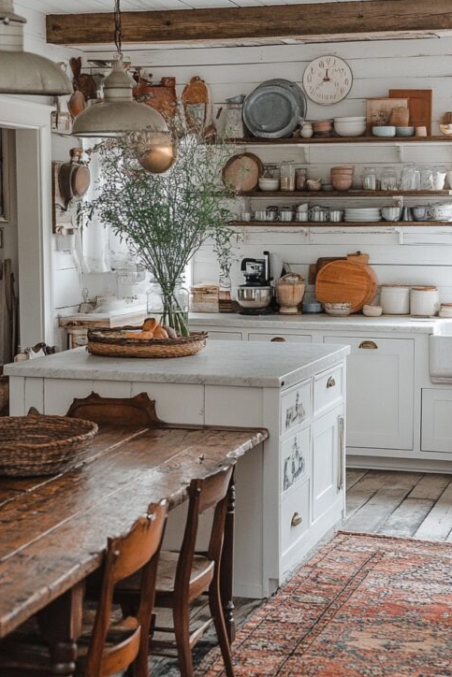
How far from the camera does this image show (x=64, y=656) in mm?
2315

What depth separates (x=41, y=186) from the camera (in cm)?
642

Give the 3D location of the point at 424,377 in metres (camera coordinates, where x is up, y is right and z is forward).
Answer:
(-0.23, 1.17, 6.22)

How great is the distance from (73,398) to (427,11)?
3.27 meters

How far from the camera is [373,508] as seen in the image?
18.2 feet

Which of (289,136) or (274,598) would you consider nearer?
(274,598)

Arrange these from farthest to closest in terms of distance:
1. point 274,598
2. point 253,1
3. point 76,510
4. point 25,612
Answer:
1. point 253,1
2. point 274,598
3. point 76,510
4. point 25,612

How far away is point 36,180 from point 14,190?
21 centimetres

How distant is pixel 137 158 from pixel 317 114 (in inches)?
60.1

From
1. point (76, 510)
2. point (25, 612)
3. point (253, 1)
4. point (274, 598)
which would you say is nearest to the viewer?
point (25, 612)

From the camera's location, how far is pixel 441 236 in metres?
6.85

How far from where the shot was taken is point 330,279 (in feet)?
22.9

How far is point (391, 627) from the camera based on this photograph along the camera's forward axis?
3814 millimetres

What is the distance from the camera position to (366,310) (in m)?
6.82

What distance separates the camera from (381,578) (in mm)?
4377

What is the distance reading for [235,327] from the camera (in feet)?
21.8

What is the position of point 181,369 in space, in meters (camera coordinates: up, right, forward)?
(-0.12, -0.17, 4.11)

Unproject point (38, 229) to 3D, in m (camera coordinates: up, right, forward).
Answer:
(0.65, -1.12, 6.41)

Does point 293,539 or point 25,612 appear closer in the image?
point 25,612

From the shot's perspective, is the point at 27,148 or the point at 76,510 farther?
the point at 27,148

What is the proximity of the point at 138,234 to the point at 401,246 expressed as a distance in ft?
8.39

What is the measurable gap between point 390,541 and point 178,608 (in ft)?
7.04

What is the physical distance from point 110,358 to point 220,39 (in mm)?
2765
